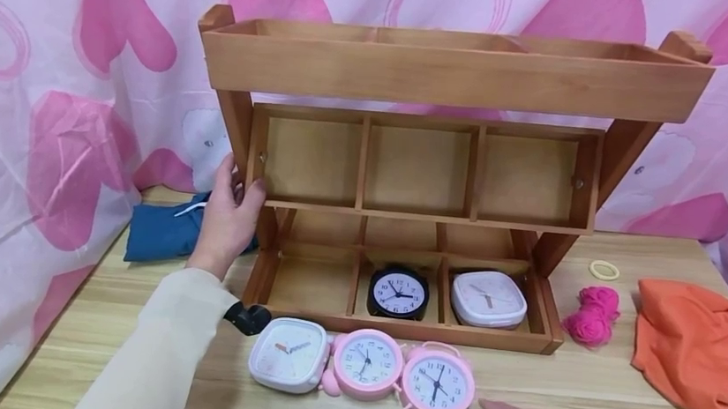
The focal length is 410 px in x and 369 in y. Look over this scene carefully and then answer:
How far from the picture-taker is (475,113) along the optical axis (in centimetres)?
60.2

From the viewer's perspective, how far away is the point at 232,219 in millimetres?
441

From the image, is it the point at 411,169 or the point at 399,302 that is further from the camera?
the point at 399,302

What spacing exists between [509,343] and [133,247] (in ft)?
1.837

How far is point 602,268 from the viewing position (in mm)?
667

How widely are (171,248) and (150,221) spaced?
5.8cm

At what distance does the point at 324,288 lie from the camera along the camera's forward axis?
611 millimetres

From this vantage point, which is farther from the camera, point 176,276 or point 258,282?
point 258,282

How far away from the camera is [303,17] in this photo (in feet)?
1.697

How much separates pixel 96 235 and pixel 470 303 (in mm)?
561

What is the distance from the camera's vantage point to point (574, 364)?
0.562 m

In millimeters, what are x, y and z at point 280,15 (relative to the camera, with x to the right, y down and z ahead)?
(-104, -261, 517)

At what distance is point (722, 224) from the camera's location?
71.6 cm

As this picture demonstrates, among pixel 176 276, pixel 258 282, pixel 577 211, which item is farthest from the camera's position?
pixel 258 282

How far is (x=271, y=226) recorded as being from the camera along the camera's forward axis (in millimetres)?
614

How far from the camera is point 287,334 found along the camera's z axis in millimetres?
524

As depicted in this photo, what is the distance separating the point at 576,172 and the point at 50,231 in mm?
672

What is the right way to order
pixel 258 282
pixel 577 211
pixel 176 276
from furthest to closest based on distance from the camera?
pixel 258 282 > pixel 577 211 > pixel 176 276

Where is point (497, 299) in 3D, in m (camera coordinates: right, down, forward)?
(0.186, 0.148, 0.572)

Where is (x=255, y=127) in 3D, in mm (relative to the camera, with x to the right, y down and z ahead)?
(-127, -99, 480)

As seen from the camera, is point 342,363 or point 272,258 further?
point 272,258

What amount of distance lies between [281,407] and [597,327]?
1.408 feet

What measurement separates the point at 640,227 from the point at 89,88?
879 millimetres
